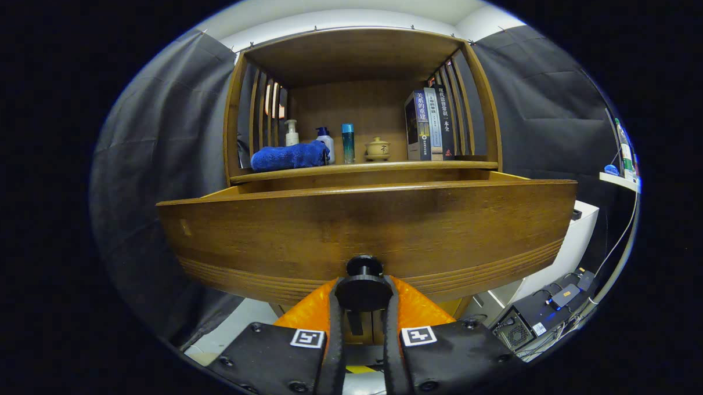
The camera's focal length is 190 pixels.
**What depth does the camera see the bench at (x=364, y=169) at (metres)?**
0.319

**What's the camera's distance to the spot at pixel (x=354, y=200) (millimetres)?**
140

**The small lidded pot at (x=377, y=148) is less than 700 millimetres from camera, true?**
Yes.

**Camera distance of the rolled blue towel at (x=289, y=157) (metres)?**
0.399

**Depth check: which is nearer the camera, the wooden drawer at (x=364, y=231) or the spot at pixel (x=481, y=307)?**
wooden drawer at (x=364, y=231)

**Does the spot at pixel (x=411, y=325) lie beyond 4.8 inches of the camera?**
No.

